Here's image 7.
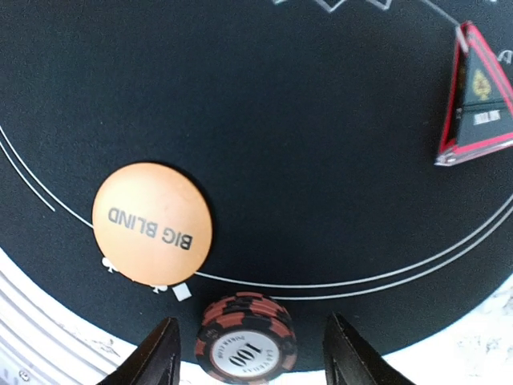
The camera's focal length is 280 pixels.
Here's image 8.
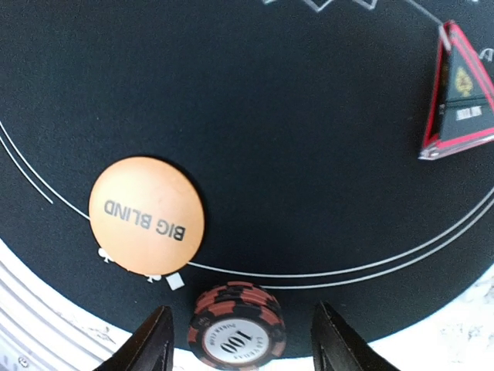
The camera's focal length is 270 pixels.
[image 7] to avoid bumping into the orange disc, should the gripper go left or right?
right
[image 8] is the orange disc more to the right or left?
left
